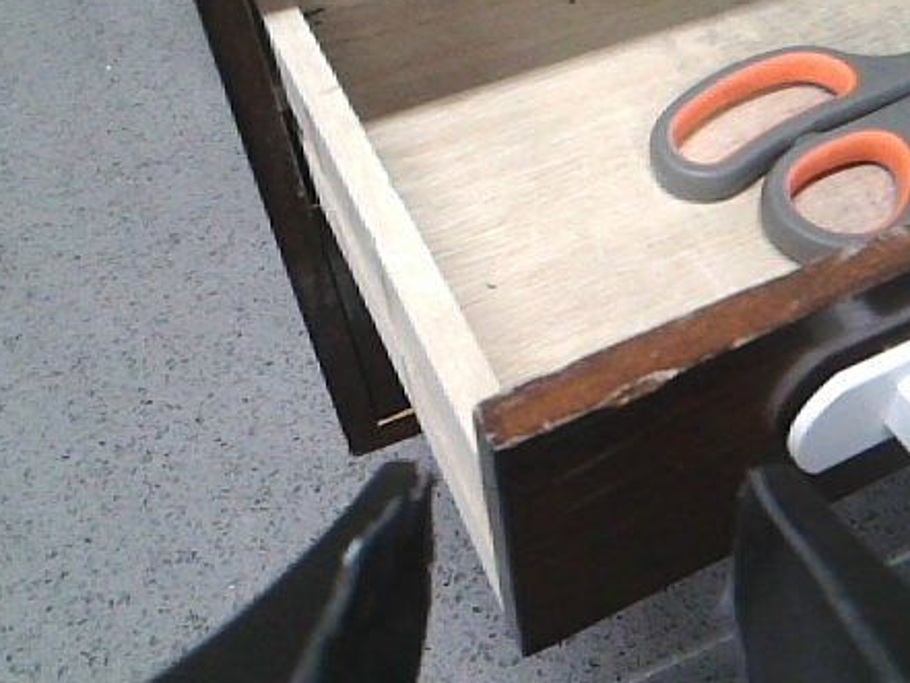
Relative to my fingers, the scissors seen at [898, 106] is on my right.
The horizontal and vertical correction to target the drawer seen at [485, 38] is 29 mm to the left and 18 mm up.
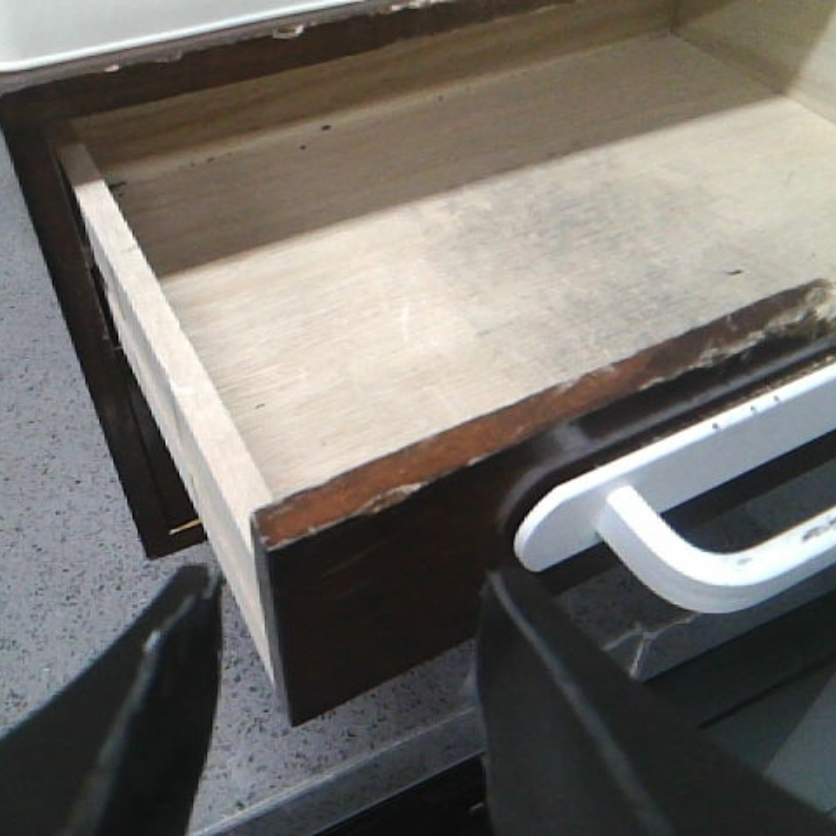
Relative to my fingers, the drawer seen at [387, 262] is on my right.
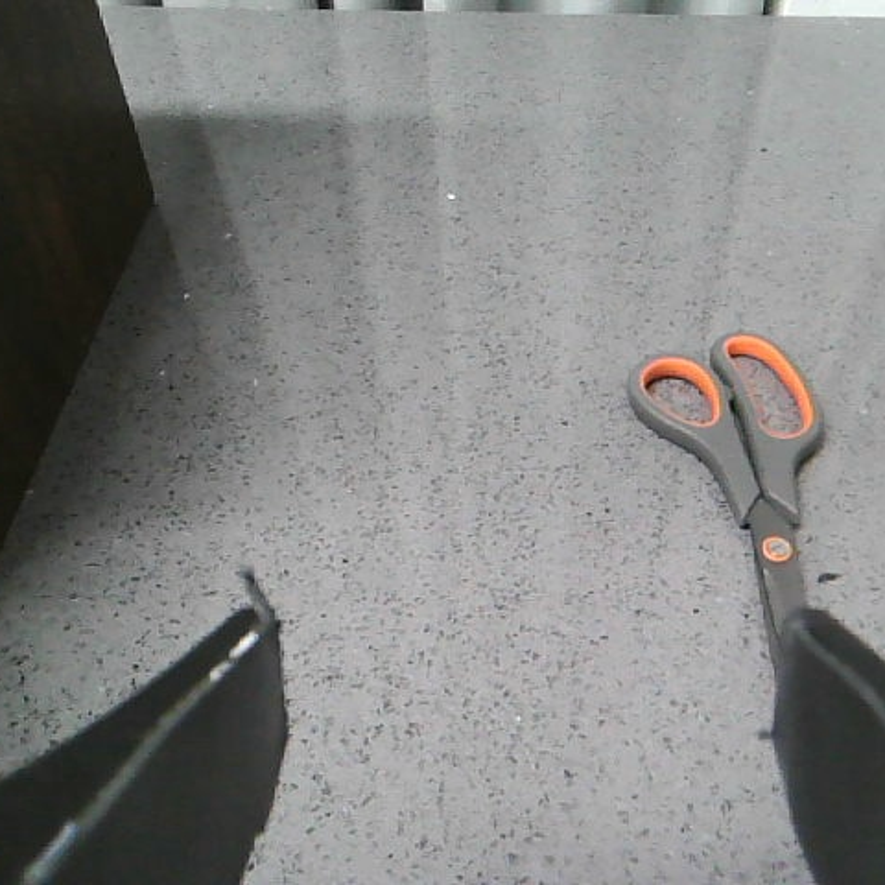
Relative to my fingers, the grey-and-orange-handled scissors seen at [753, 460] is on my right.
